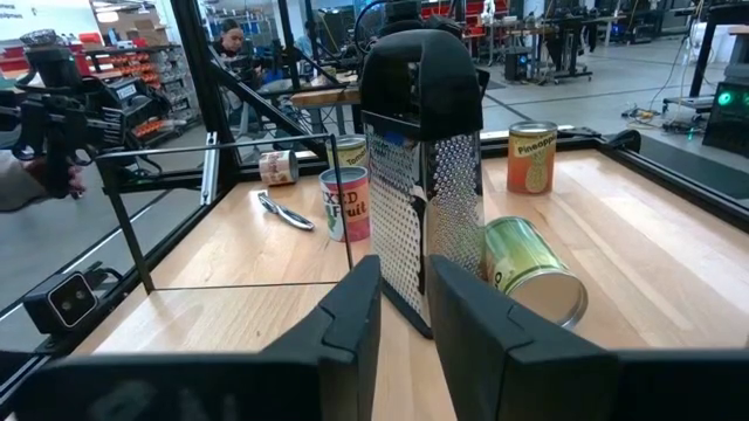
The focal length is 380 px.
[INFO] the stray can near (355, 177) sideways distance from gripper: left: 1.4 in
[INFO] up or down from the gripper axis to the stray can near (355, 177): down
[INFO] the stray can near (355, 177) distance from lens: 19.4 in
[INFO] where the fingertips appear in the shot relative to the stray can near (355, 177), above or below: below
